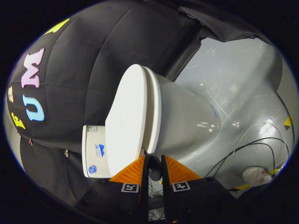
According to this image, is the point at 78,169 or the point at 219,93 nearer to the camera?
the point at 219,93

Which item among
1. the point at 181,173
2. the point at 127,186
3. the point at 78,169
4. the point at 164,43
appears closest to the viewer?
the point at 127,186

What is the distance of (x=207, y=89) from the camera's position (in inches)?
21.37

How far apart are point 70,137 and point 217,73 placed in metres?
1.476

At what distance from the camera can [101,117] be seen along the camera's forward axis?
83.4cm

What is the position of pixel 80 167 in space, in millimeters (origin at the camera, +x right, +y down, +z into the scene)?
(-855, 766, 848)

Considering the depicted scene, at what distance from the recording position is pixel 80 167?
0.843 m

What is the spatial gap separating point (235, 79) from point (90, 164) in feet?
2.992

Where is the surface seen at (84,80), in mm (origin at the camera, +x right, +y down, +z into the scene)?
(-431, -245, 544)

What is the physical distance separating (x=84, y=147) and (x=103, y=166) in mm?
162

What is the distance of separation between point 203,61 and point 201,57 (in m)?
0.056

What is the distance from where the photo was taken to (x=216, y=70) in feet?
1.613

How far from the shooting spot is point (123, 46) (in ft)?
1.557

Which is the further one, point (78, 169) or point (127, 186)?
point (78, 169)

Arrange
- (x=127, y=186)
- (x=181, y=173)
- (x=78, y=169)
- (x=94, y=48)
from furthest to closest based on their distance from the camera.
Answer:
1. (x=78, y=169)
2. (x=94, y=48)
3. (x=181, y=173)
4. (x=127, y=186)

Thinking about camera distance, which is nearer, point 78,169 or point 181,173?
point 181,173

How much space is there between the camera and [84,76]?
0.530 metres

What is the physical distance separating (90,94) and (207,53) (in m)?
0.923

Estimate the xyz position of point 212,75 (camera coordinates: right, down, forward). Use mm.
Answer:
(393, -270, 521)

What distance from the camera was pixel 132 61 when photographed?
1.910 ft

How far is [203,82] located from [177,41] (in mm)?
389

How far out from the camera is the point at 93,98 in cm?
67.1

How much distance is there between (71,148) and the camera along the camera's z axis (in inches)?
38.37
